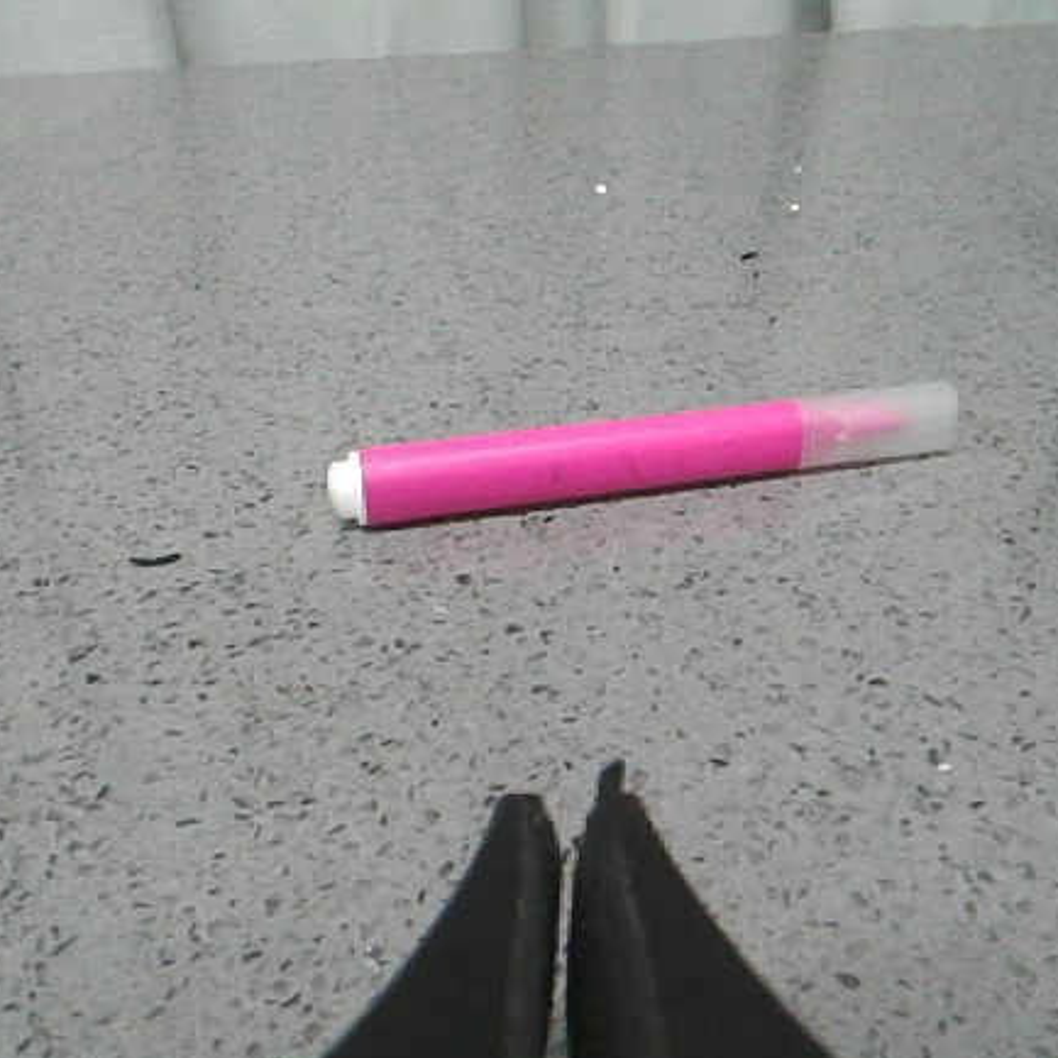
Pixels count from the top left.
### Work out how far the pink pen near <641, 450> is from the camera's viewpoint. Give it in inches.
roughly 9.6 inches

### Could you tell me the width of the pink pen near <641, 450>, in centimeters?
roughly 1.6 centimeters

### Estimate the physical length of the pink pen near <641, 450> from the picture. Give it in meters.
roughly 0.136 meters

